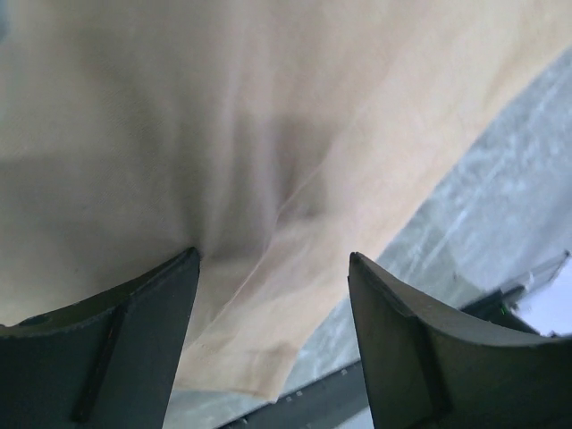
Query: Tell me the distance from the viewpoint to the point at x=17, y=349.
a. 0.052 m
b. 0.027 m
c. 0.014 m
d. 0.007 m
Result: a.
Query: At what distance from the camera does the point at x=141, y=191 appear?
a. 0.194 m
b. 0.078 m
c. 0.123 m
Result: c.
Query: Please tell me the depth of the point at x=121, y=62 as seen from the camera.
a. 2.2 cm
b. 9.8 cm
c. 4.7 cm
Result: b.
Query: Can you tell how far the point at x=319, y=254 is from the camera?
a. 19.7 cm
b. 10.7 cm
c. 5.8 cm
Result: a.
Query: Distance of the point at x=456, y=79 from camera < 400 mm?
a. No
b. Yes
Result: b.
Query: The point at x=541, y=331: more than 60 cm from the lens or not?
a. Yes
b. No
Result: a.
